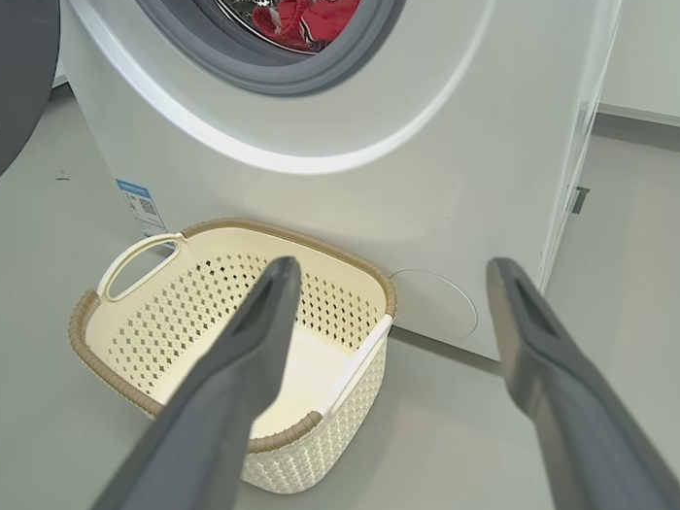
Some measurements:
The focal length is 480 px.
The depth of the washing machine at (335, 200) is 507 millimeters.
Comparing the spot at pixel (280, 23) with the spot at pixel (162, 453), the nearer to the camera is the spot at pixel (162, 453).
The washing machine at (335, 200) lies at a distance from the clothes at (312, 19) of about 187 millimeters.
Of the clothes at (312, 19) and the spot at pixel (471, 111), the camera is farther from the clothes at (312, 19).
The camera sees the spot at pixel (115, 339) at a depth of 517 millimeters.
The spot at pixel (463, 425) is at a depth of 527 millimeters.
